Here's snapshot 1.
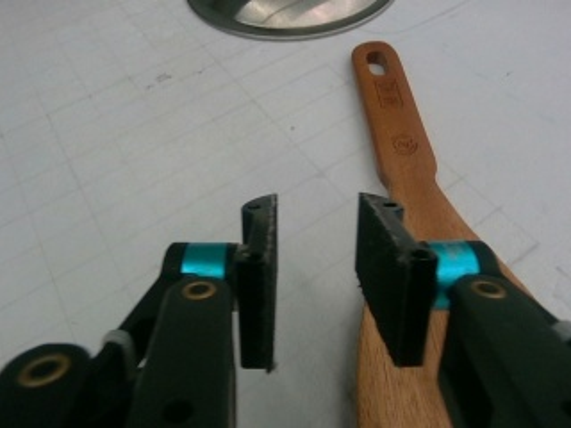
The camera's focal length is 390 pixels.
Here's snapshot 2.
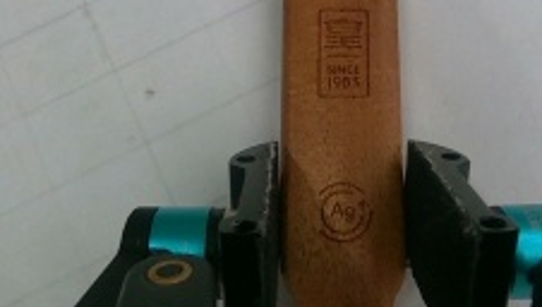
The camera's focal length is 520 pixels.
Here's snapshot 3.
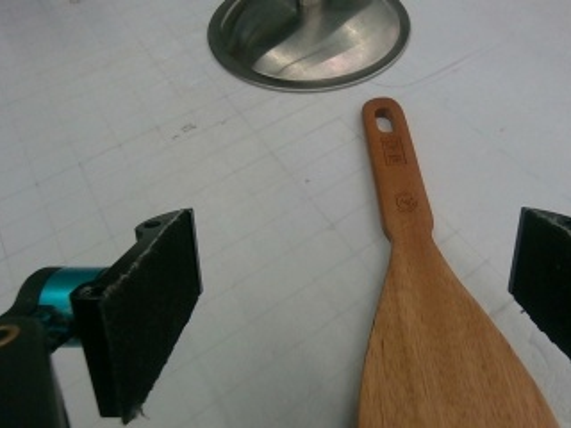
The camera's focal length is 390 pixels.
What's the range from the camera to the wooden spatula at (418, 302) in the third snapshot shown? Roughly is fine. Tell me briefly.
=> It's about 16cm away.
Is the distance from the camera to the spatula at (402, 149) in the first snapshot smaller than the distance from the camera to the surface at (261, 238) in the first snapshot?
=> Nope
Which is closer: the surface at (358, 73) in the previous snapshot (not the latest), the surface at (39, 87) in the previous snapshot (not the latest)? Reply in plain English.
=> Closer: the surface at (358, 73) in the previous snapshot (not the latest)
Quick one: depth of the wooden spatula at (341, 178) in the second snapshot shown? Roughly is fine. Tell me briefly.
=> It's 9cm away.
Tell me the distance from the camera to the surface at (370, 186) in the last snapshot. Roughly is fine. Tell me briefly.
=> The depth is 20cm.
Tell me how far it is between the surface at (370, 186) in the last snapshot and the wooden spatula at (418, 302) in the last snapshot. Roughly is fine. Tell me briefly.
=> My estimate is 7cm.
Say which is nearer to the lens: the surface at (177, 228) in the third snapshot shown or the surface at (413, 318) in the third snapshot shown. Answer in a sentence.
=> The surface at (177, 228) in the third snapshot shown sits closer.
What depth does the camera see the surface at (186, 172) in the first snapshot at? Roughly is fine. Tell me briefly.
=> I'd say 18cm.
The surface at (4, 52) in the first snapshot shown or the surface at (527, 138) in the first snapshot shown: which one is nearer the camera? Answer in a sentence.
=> I'd say the surface at (527, 138) in the first snapshot shown.
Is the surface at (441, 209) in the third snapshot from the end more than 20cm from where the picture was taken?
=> Nope
